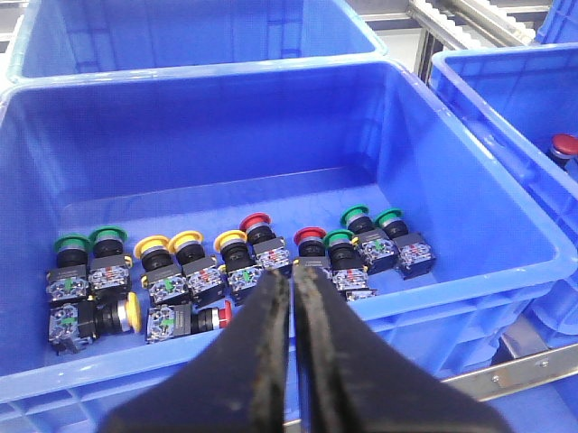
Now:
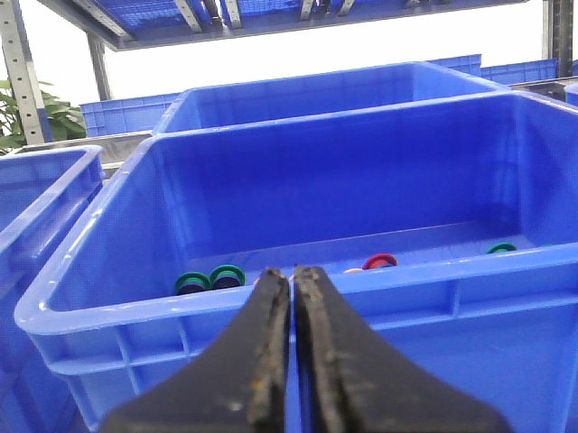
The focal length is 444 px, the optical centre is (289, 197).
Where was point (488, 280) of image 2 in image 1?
hidden
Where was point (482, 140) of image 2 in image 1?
[356, 101]
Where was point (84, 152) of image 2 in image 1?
out of view
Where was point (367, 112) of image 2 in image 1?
[251, 71]
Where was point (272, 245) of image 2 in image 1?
[153, 189]
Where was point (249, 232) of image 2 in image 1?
[129, 178]
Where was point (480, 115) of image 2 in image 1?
[356, 79]
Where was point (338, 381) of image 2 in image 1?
on the gripper
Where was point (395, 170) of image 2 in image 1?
[276, 125]
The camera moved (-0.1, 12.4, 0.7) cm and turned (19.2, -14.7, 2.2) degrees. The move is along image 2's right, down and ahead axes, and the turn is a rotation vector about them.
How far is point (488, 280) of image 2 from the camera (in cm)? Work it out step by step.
Same point in image 1: hidden, so can't triangulate
Estimated depth ≈ 21.7 cm
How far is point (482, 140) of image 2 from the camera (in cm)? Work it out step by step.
Same point in image 1: (356, 101)
Lens distortion: small
Without the rotation = (356, 101) rotated by (-19.2, 14.7, -2.2) degrees = (478, 246)
Disparity in y = 246 − 140 = 106 px
Pixels from centre = 246 − 197 = 49 px
Depth = (focal length × move down − pixels from centre × move ahead) ÷ disparity = (444 × 12.4 − 49 × 0.7) ÷ 106 = (5505.6 − 34.3) ÷ 106 = 5471.3 ÷ 106 = 51.6 cm
